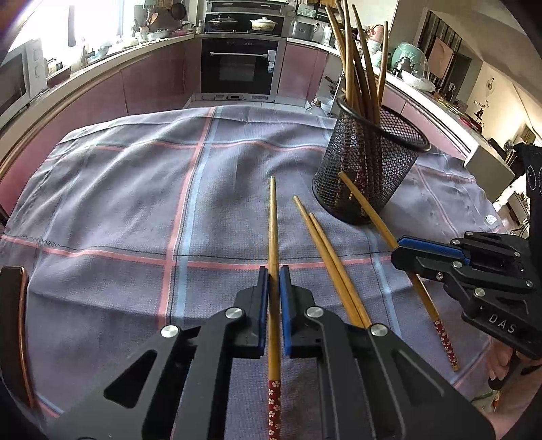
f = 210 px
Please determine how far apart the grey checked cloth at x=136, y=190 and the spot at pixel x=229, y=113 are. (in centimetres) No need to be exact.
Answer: 18
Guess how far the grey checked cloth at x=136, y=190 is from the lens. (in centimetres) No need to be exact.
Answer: 17
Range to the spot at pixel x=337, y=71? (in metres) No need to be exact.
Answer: 1.38
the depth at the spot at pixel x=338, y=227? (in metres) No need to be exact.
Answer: 0.19
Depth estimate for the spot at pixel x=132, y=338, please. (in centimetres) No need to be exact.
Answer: 10
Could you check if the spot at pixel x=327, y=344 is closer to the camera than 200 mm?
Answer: Yep
